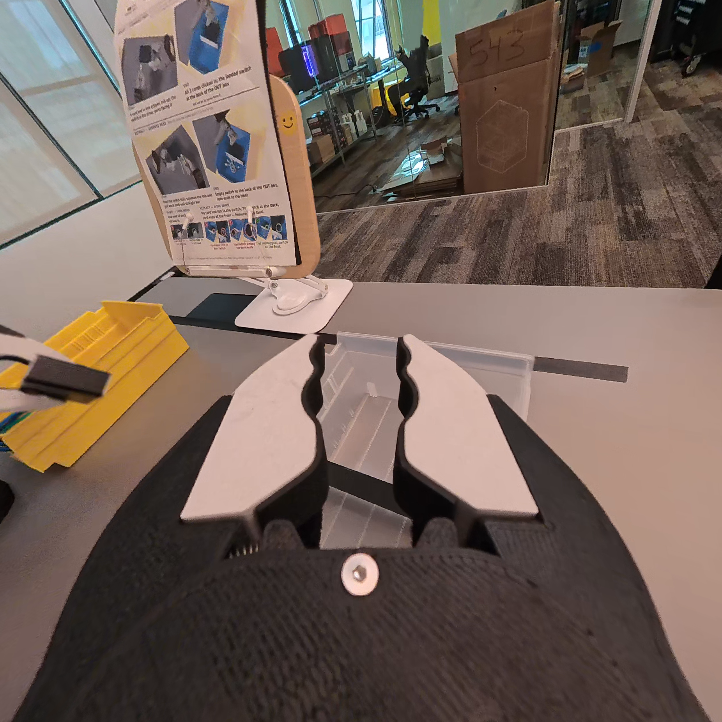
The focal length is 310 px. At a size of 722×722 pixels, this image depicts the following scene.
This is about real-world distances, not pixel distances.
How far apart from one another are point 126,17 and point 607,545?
73.7 cm

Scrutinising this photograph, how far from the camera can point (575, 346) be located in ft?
1.301

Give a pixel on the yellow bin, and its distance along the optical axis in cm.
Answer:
[125, 376], 53.8 cm

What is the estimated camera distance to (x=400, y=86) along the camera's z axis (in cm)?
468.3

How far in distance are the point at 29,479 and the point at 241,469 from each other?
2.197 feet

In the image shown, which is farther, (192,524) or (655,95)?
(655,95)

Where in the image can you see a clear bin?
(497, 366)

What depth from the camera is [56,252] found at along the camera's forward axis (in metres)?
2.373

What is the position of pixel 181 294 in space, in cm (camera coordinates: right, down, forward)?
(-47.4, -17.6, 83.4)

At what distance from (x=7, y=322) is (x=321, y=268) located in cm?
219.0

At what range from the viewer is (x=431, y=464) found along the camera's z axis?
0.240 ft

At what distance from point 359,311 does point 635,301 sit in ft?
1.324

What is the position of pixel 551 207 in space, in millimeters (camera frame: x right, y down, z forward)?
(1248, -1002, 2021)

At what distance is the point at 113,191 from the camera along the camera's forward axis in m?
2.691

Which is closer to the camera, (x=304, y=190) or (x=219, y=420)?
(x=219, y=420)

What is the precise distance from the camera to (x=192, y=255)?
1.765 feet

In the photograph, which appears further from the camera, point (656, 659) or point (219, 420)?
point (219, 420)

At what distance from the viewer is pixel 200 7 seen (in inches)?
14.33

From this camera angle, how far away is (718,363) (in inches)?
13.08
